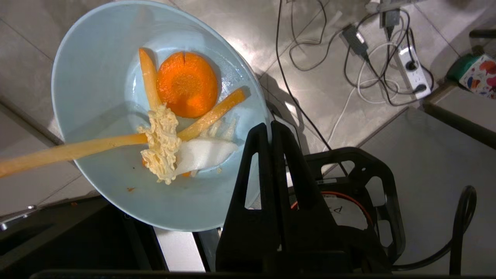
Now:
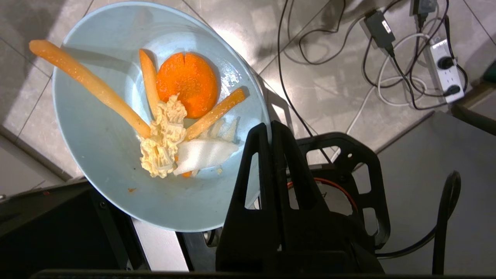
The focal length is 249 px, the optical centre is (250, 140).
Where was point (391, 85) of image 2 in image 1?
[369, 85]
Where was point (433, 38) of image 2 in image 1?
[400, 46]
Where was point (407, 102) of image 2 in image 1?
[384, 99]
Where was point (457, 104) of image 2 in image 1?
[426, 100]
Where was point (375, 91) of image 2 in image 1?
[356, 91]
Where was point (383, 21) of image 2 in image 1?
[357, 34]
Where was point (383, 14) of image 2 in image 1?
[357, 28]
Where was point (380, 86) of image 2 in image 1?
[360, 86]
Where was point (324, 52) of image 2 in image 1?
[311, 60]
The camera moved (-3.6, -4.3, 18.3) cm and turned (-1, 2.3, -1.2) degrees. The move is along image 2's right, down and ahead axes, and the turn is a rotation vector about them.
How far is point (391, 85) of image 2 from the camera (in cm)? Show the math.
Match in image 1: (369, 85)
Lens distortion: small
Without the rotation = (369, 85) rotated by (1, -2.3, 1.2) degrees = (359, 84)
Disparity in x = 359 - 391 = -32 px
Pixels from centre = 359 - 250 = 109 px
Depth = (focal length · move right - pixels from centre · move ahead) / disparity = (249 · (-3.6) - 109 · 18.3) / (-32) = (-896.4 - 1994.7) / (-32) = -2891.1 / (-32) = 90.3 cm
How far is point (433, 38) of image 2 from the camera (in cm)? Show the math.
Match in image 1: (400, 46)
Lens distortion: small
Without the rotation = (400, 46) rotated by (1, -2.3, 1.2) degrees = (390, 46)
Disparity in x = 390 - 433 = -43 px
Pixels from centre = 390 - 250 = 140 px
Depth = (focal length · move right - pixels from centre · move ahead) / disparity = (249 · (-3.6) - 140 · 18.3) / (-43) = (-896.4 - 2562) / (-43) = -3458.4 / (-43) = 80.4 cm
